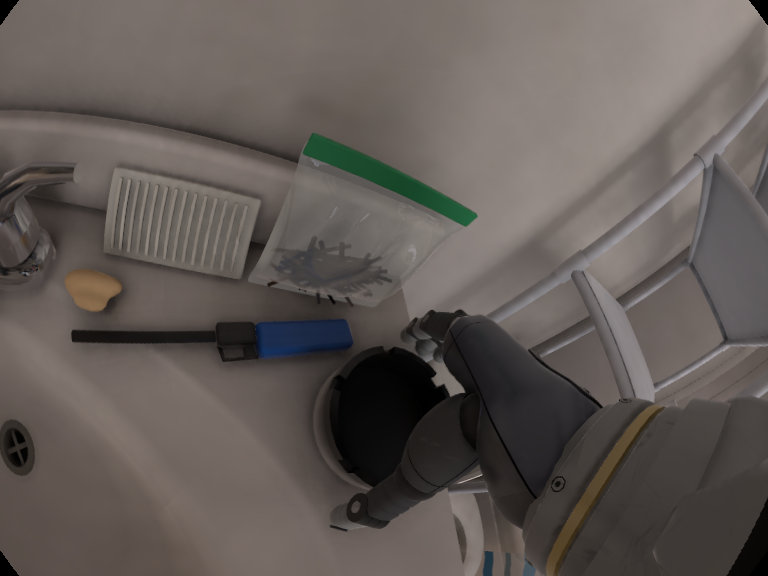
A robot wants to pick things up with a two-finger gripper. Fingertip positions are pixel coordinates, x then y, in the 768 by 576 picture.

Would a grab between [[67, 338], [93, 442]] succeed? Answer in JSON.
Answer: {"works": false, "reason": "slips"}

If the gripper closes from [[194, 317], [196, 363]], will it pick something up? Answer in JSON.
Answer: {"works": true}

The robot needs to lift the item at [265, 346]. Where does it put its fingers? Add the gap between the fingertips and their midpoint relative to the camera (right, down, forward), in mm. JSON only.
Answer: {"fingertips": [[226, 308], [234, 382]], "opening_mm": 50, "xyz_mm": [-99, 36, 159]}

